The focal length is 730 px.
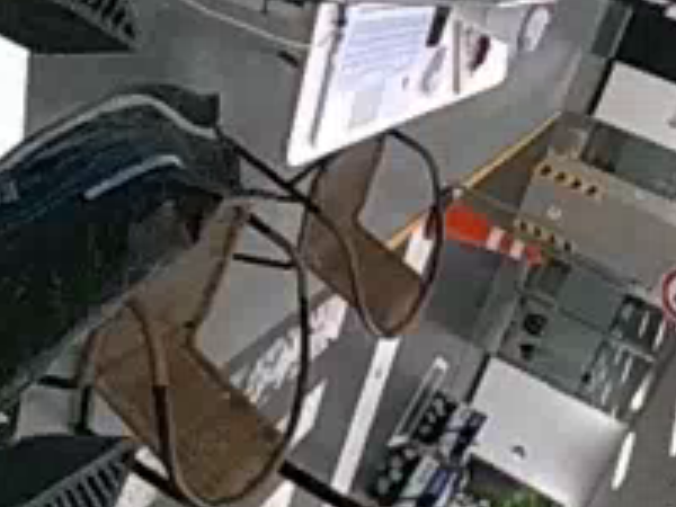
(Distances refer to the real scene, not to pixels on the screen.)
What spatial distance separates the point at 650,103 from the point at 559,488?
224.89 inches

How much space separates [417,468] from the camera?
842.4cm

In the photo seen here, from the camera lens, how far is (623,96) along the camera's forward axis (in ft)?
28.939

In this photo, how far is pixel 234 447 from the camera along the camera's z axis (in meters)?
1.790

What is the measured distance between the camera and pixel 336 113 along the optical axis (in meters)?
1.212

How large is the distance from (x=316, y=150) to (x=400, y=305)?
1.174 metres

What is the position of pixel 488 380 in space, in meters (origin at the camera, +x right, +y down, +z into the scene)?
(2.336, 1.960, 11.186)

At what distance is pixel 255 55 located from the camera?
229.4 cm

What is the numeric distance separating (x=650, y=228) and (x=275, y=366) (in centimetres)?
521.9

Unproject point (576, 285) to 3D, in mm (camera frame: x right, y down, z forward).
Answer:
(3503, 473, 10494)

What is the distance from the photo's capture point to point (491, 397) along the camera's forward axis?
11126 mm

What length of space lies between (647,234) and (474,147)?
2.838m

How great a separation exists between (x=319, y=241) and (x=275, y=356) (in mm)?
1546

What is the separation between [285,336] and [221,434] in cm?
176.1

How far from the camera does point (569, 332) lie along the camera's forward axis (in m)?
10.752

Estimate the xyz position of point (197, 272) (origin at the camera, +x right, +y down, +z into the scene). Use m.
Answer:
(-0.308, 0.041, 1.663)

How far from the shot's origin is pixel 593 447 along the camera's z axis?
10.641 metres

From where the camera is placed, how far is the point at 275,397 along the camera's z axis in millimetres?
3718
